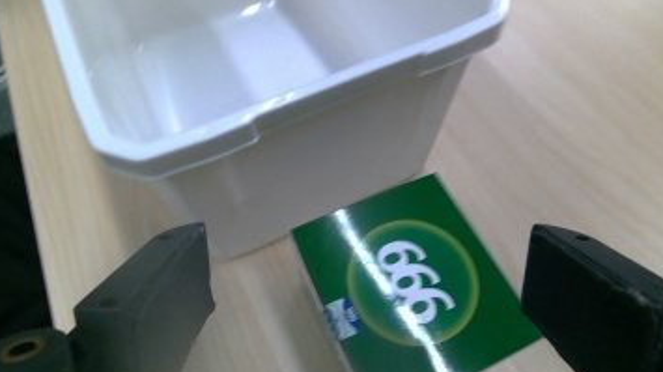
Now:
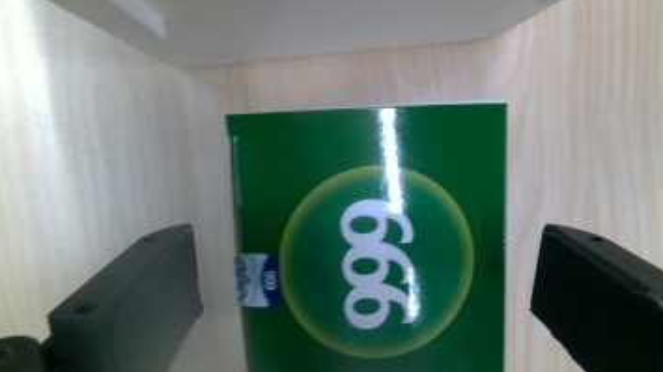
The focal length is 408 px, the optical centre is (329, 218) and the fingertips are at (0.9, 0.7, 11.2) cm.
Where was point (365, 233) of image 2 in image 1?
[396, 262]
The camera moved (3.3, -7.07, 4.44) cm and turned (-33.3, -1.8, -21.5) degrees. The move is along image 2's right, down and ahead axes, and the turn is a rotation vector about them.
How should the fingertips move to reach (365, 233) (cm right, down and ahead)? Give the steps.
In image 1: (396, 262)
Lens distortion: small
Without the rotation = (396, 262) rotated by (33.3, 1.8, 21.5) degrees = (441, 43)
Parallax in y = 43 - 233 = -190 px
Pixels from centre = 43 - 218 = -175 px
Depth = (focal length * move down - pixels from centre * move ahead) / parallax = (408 * (-7.07) - (-175) * 4.44) / (-190) = (-2884.56 - (-777)) / (-190) = -2107.56 / (-190) = 11.1 cm
Right of the camera = (x - centre x) * depth / focal length = (365 - 329) * 11.1 / 408 = 1.0 cm
Down from the camera = (y - centre y) * depth / focal length = (233 - 218) * 11.1 / 408 = 0.4 cm
Offset = (right, down, depth) - fingertips = (1.0, 0.4, 11.1) - (0.9, 0.7, 11.2) = (0.1, -0.3, -0.1) cm
Would closing now pinch that exact spot? yes
